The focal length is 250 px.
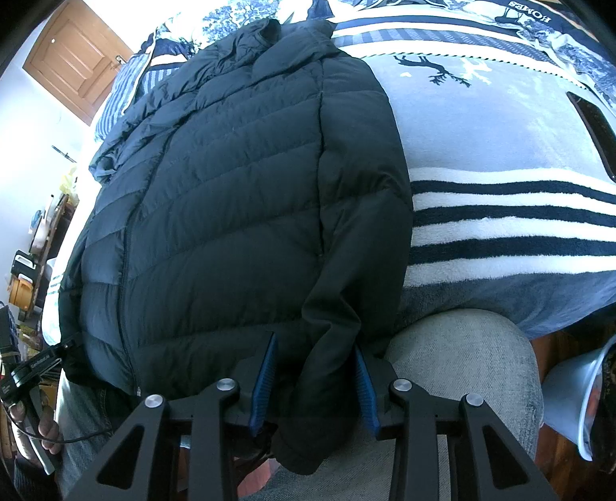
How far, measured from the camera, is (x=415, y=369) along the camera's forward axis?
0.106 metres

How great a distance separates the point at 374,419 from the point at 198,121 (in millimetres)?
324

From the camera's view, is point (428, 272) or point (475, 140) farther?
point (475, 140)

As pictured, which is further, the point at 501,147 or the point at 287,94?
the point at 287,94

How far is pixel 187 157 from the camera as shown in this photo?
0.702 feet

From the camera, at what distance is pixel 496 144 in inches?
5.57

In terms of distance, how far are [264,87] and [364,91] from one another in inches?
4.80

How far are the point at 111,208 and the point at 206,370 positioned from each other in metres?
0.275

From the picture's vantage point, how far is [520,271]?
106 mm

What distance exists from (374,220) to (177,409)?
11.7 cm

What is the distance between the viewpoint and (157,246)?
0.175 m

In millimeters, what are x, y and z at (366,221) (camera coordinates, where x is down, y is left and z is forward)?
(-15, -28, 119)

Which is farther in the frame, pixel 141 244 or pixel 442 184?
pixel 141 244

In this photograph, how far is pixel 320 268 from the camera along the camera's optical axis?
0.433 feet

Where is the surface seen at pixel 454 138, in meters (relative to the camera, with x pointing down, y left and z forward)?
(-0.091, -0.114, 0.156)

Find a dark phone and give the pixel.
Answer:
[598,139]

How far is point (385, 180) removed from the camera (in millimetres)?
128

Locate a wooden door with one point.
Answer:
(79, 59)

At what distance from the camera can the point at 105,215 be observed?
10.03 inches
